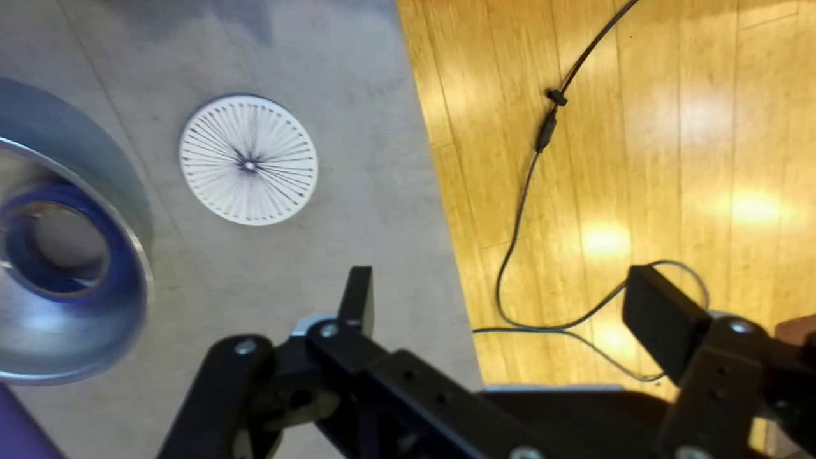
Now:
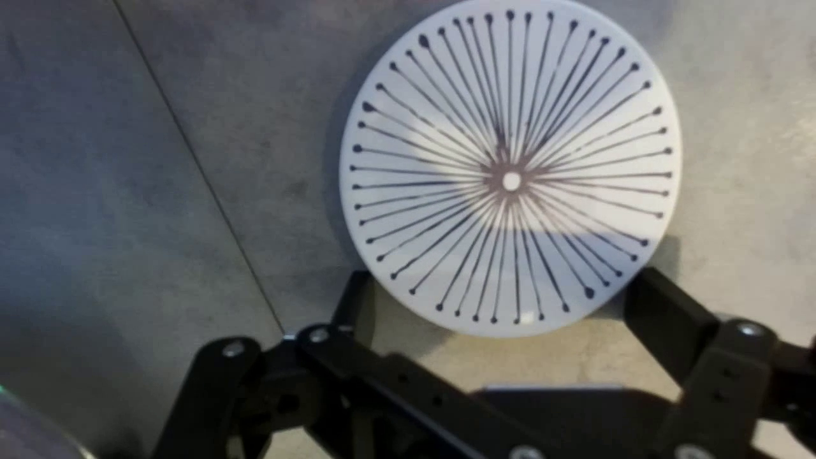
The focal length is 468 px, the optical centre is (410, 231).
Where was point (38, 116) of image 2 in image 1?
[36, 72]
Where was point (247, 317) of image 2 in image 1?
[132, 169]
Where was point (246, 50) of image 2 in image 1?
[128, 56]
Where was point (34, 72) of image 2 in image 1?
[34, 53]
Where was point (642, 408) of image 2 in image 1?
on the gripper
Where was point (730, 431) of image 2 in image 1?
on the gripper
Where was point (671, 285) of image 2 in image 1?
on the gripper
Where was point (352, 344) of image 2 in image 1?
on the gripper
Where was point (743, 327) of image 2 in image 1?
on the gripper
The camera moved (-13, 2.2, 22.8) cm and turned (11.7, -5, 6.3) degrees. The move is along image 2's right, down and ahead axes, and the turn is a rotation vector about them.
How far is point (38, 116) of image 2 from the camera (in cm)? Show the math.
In image 1: (36, 72)
Lens distortion: small
Without the rotation = (36, 72) rotated by (-11.7, 5, -6.3) degrees = (102, 214)
Shift in y = 214 - 116 = 98 px
Pixels from centre = 214 - 231 = -17 px
Depth = (focal length * move down - pixels from centre * move ahead) / shift = (468 * 2.2 - (-17) * 22.8) / 98 = (1029.6 - (-387.6)) / 98 = 1417.2 / 98 = 14.5 cm
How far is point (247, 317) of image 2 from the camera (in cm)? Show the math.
In image 1: (132, 169)
Lens distortion: small
Without the rotation = (132, 169) rotated by (-11.7, 5, -6.3) degrees = (185, 293)
Shift in x = 185 - 247 = -62 px
Pixels from centre = 185 - 410 = -225 px
Depth = (focal length * move right - pixels from centre * move ahead) / shift = (468 * (-13) - (-225) * 22.8) / (-62) = (-6084 - (-5130)) / (-62) = -954 / (-62) = 15.4 cm
